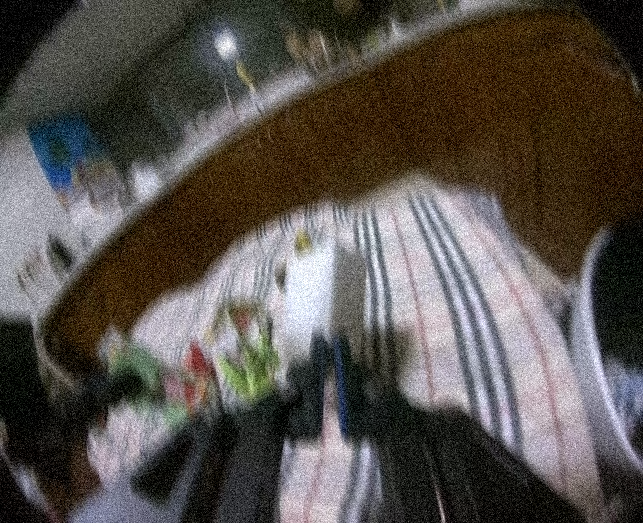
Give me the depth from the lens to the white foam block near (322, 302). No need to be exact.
0.13 meters
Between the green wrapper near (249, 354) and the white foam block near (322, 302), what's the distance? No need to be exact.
0.12 meters
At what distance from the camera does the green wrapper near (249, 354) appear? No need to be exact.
0.21 meters
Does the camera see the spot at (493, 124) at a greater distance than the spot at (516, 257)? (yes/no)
yes
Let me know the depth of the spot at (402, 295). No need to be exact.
0.21 meters
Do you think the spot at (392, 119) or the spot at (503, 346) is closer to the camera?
the spot at (503, 346)
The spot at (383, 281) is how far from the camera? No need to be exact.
0.23 meters
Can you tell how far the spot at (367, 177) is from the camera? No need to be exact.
1.37 meters
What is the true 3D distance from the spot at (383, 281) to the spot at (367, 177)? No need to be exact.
1.30 meters
